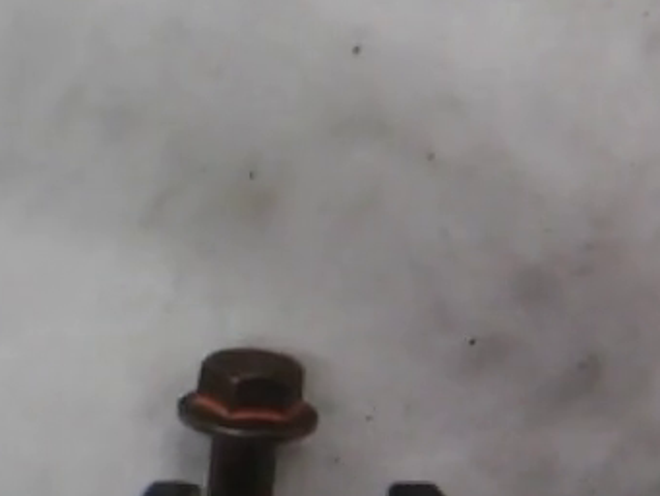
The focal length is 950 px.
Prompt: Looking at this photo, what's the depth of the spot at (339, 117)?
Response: 0.140 m

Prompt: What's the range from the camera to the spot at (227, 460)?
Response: 0.132 m

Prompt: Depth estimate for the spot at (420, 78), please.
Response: 0.142 m

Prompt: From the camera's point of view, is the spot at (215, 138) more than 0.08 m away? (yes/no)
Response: yes

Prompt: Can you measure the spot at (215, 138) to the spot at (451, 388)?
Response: 0.052 m

